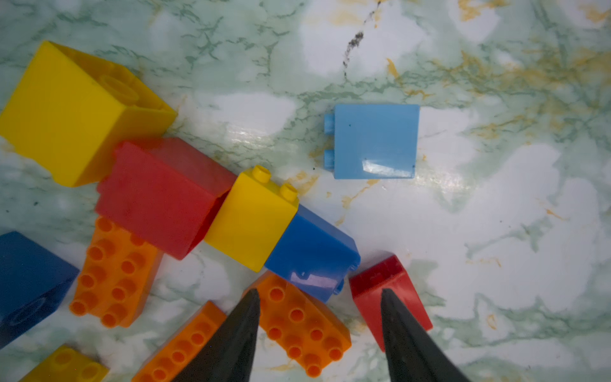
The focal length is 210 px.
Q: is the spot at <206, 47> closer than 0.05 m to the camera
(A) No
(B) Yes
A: A
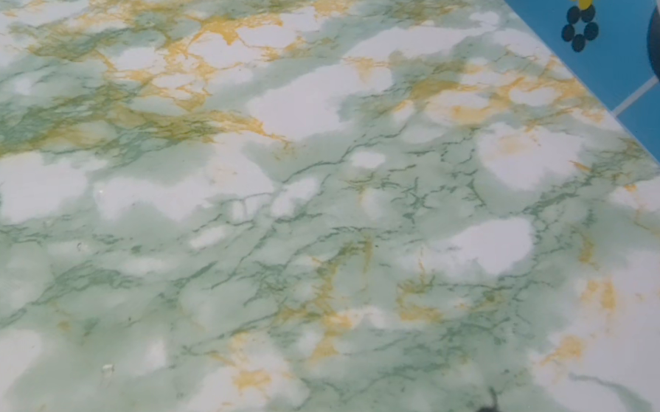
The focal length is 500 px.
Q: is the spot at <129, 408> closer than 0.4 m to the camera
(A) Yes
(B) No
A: A
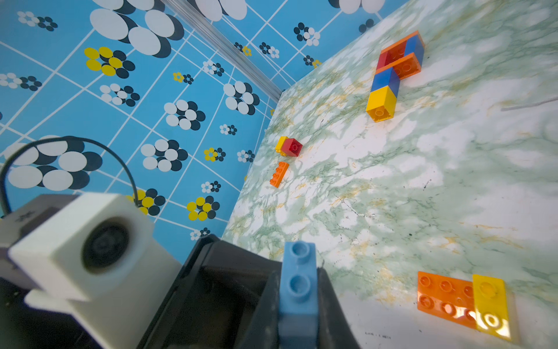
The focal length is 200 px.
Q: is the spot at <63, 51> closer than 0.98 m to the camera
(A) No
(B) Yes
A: B
